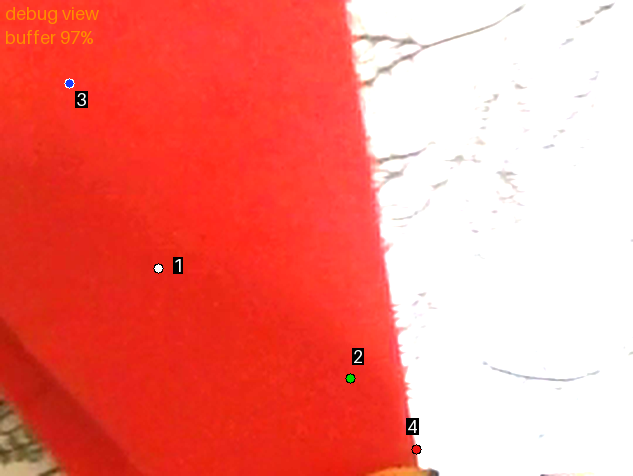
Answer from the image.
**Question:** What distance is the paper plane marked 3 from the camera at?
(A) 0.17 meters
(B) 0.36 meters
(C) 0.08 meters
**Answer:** (C) 0.08 meters

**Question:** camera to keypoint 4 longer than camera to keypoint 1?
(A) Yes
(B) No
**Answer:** (A) Yes

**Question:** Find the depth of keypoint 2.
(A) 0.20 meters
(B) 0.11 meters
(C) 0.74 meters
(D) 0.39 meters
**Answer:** (B) 0.11 meters

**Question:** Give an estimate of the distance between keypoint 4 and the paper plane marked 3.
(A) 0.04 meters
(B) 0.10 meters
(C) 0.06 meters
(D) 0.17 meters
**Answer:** (C) 0.06 meters

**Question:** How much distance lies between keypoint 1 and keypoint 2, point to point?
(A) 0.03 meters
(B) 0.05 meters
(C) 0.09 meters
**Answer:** (A) 0.03 meters

